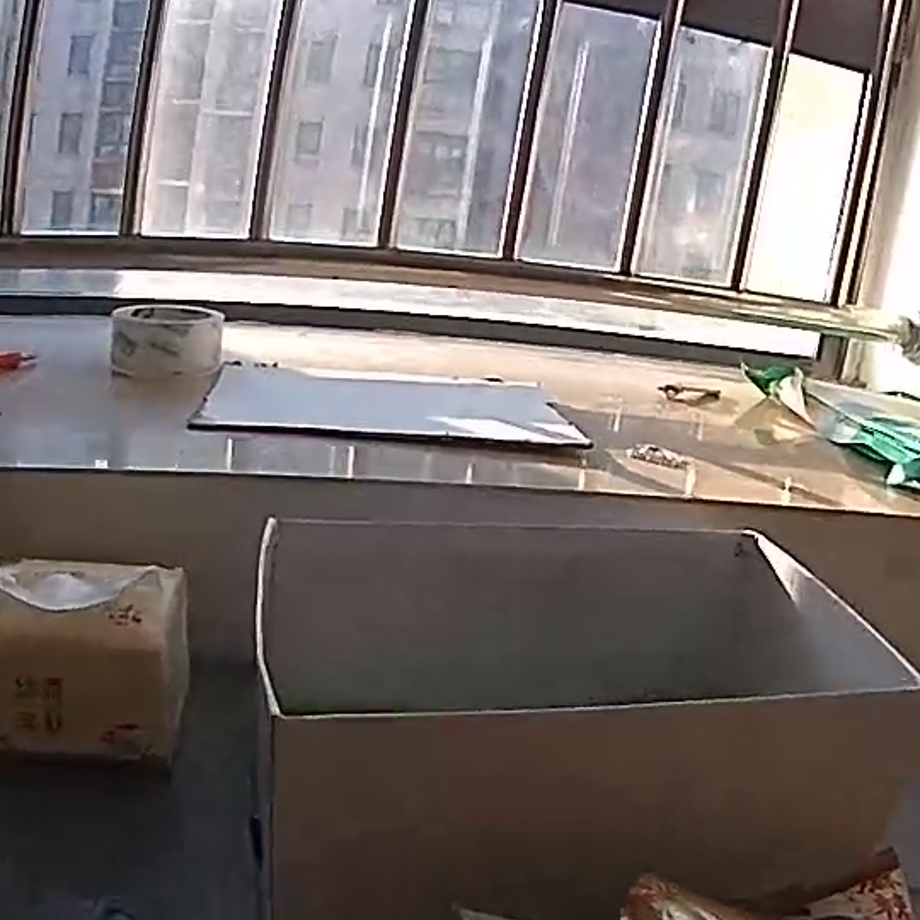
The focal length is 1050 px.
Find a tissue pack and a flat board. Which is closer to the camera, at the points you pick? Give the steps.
Tissue pack: at (48, 667), depth: about 45.5 cm
Flat board: at (391, 411), depth: about 75.3 cm
Compare the depths: 45.5 < 75.3
Answer: tissue pack
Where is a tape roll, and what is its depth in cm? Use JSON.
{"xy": [164, 341], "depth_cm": 77.8}
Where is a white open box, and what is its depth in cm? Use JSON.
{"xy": [576, 772], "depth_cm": 38.9}
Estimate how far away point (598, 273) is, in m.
1.038
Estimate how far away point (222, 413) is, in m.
0.693
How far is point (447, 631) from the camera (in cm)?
57.2
